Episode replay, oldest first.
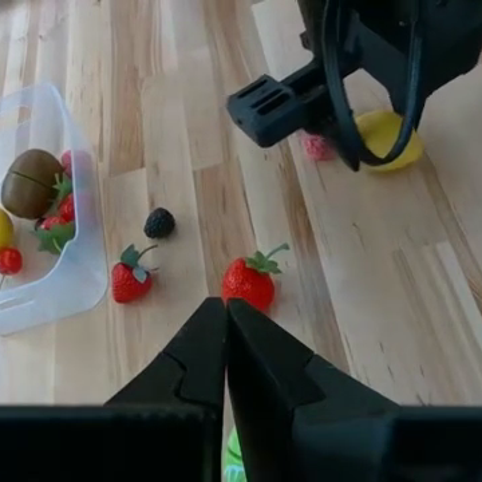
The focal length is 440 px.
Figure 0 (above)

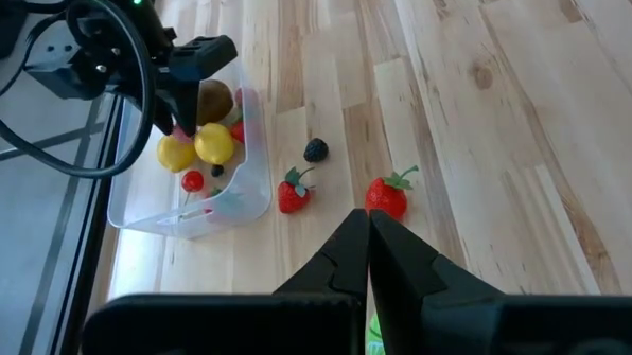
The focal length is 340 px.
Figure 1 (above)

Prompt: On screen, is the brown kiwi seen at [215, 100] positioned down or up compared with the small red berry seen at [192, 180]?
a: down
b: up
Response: b

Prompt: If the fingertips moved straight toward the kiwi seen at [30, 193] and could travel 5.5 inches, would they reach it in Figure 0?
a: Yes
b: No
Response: b

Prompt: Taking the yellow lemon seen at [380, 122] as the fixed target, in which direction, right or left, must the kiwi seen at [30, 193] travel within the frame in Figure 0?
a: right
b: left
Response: a

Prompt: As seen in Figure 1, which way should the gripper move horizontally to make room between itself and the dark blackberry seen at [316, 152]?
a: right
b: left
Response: a

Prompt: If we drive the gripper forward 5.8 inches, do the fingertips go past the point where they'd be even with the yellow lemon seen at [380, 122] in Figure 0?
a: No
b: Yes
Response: a

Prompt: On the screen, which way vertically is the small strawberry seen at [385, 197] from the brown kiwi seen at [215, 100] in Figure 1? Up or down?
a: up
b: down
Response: b

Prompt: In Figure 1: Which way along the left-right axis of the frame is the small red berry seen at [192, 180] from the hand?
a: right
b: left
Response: b

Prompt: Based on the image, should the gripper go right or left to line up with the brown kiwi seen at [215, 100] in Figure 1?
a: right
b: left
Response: b

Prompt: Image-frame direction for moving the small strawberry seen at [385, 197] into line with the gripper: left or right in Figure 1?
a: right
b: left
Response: b

